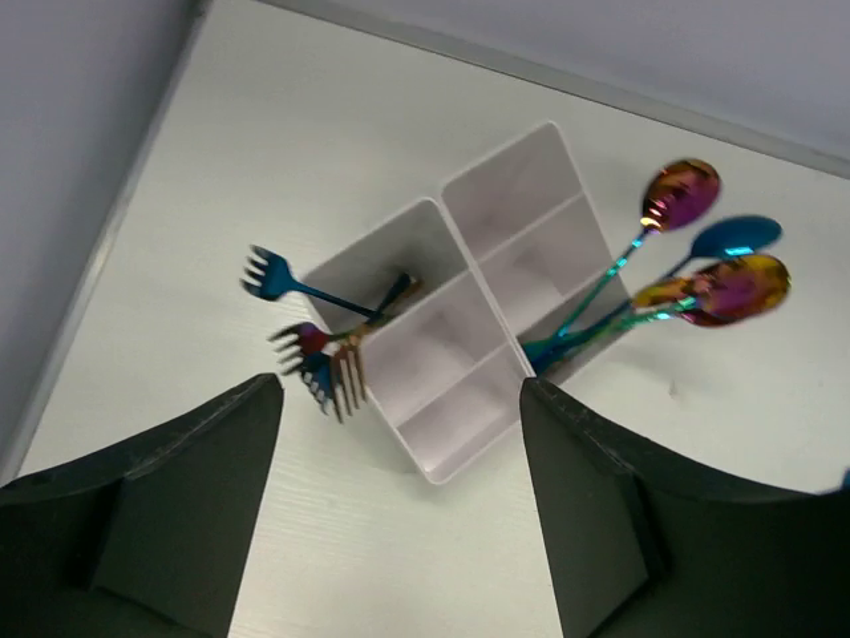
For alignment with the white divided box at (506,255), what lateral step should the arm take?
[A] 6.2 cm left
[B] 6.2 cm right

[B] 6.2 cm right

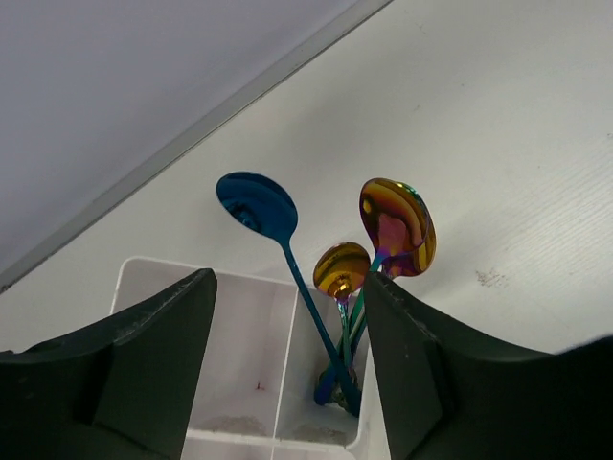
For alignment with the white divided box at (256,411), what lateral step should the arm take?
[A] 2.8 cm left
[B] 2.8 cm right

[A] 2.8 cm left

